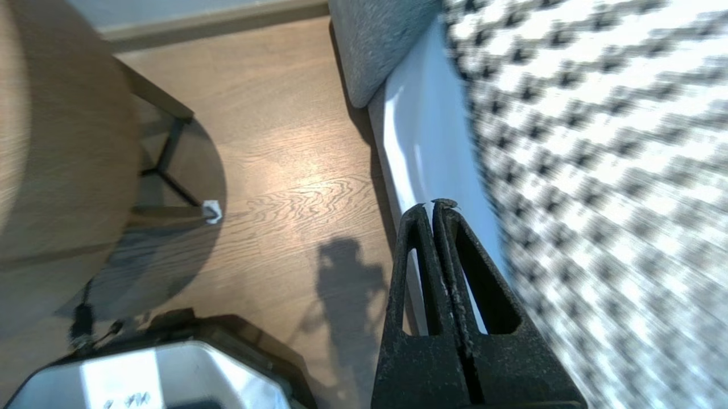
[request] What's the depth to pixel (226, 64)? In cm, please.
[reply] 89.1
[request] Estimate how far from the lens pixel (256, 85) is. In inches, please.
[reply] 35.2
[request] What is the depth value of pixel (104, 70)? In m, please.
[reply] 0.365
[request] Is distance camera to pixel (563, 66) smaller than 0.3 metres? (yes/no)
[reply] yes
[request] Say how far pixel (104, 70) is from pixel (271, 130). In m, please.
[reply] 0.527
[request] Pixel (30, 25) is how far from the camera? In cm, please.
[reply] 27.4
